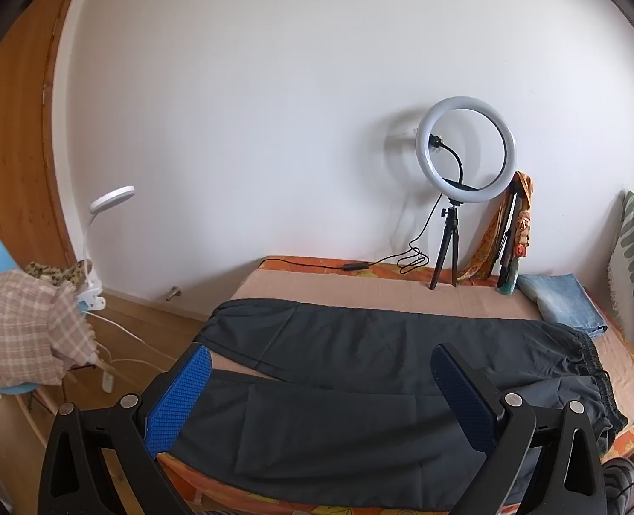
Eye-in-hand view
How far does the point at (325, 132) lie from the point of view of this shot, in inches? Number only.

25

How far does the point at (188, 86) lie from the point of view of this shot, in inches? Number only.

24

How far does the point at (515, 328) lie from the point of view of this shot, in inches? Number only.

18

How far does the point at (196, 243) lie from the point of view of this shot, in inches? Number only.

35

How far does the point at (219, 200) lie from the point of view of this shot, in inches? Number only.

31

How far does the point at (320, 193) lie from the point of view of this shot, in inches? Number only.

28

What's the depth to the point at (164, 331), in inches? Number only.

39

